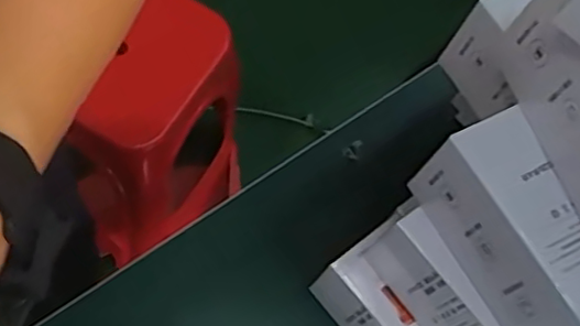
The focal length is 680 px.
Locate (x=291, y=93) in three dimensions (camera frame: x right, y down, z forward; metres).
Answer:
(-0.003, -0.129, 1.289)

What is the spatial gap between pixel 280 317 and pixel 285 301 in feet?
0.05

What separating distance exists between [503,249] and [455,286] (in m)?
0.06

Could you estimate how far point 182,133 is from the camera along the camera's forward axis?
41.36 inches

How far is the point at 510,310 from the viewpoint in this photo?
423mm

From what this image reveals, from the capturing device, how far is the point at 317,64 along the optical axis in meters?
1.25

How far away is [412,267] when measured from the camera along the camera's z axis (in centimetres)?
50.9

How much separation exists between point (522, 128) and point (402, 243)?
0.435 feet

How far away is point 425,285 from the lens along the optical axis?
1.525 ft

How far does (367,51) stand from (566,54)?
809 mm

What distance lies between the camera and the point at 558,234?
1.294 ft

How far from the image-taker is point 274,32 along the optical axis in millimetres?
1294

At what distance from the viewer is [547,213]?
0.40m

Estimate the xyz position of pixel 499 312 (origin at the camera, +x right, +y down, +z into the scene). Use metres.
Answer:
(0.124, 0.091, 0.433)

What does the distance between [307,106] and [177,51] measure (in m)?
0.35

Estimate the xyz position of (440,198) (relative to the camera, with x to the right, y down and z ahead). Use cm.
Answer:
(9.1, 2.3, 44.1)

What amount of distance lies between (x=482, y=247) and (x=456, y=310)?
56 millimetres

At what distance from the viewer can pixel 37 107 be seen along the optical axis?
0.802 feet
